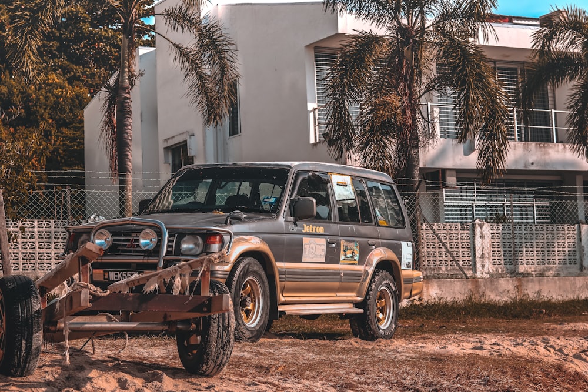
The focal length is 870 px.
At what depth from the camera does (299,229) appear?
29.9 feet

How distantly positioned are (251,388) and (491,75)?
35.1 feet

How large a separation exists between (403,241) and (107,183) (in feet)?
65.0

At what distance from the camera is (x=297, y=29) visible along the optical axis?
2052 cm

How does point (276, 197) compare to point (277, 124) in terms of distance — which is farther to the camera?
point (277, 124)

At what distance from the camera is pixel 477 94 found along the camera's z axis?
15344 millimetres

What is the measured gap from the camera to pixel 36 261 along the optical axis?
1355 cm

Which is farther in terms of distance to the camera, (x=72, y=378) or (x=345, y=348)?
(x=345, y=348)

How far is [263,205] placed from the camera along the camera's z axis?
9062 millimetres

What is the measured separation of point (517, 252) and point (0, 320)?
14.0m

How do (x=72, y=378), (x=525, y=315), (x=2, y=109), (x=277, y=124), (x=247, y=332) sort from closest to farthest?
(x=72, y=378) < (x=247, y=332) < (x=525, y=315) < (x=277, y=124) < (x=2, y=109)

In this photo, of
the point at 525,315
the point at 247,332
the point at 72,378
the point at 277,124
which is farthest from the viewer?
the point at 277,124

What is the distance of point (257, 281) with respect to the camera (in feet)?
27.6

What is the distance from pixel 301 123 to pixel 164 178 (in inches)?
248

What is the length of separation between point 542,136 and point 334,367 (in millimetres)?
19103

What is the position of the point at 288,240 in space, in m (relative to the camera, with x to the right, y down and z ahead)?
(-0.06, 0.46, 8.91)

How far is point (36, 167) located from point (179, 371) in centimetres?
2423

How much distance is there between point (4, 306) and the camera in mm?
5562

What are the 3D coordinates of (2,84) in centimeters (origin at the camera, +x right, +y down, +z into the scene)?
(-1201, -460, 3566)

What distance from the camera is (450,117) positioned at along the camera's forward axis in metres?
22.6

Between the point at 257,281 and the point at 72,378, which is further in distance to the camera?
the point at 257,281

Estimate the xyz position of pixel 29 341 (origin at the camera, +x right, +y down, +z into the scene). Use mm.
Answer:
(-1690, 927, 5520)

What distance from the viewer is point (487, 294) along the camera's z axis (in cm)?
1667
